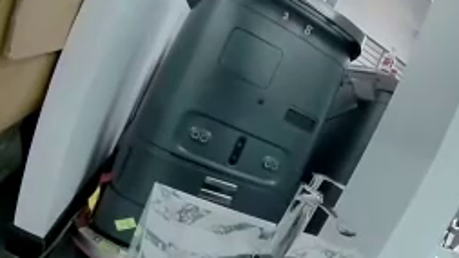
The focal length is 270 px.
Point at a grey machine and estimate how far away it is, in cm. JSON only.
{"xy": [236, 106], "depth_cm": 74.8}
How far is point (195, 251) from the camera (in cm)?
37.3
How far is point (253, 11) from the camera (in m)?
0.711
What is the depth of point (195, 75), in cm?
72.2
